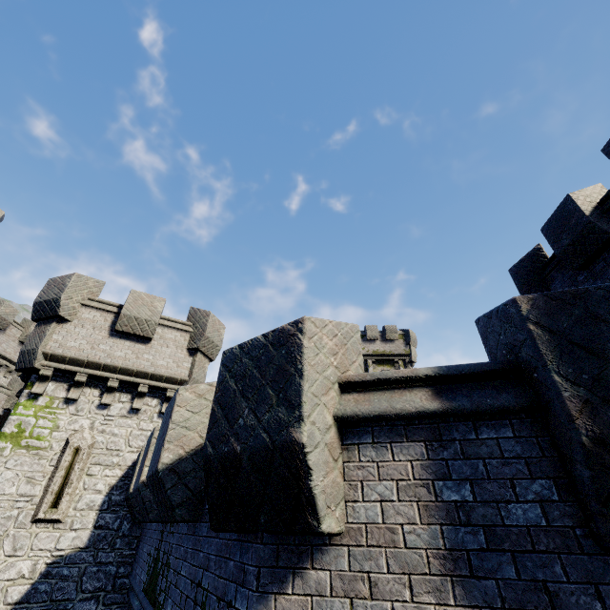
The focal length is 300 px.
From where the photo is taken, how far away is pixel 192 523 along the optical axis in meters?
4.61

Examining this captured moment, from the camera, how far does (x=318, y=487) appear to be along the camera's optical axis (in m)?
2.42

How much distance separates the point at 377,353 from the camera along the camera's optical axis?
3369 cm

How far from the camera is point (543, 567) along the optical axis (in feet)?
6.87

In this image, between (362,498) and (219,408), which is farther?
(219,408)

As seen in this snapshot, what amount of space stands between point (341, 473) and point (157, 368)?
35.9 feet

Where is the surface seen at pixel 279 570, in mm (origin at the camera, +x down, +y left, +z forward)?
(2143, 204, 2463)

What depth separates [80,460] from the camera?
9.62 metres

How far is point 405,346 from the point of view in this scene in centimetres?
3409

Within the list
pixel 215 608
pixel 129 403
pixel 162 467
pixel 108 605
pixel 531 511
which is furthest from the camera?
pixel 129 403

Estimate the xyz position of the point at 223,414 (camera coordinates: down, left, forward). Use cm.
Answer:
(117, 87, 326)

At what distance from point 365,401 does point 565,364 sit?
164 centimetres

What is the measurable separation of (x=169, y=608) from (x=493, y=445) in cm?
505

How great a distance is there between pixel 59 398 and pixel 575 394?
13254mm

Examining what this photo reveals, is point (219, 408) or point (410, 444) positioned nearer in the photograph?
point (410, 444)

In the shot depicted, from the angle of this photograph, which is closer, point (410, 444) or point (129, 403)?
point (410, 444)

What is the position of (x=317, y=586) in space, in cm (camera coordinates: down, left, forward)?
(216, -10, 234)

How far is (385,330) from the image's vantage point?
114 ft

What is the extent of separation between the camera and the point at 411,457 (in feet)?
8.77

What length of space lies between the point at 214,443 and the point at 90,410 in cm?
1007

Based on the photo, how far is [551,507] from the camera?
7.40 ft

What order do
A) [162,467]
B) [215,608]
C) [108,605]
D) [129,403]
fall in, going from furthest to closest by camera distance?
[129,403] → [108,605] → [162,467] → [215,608]

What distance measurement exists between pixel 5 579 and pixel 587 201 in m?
18.5
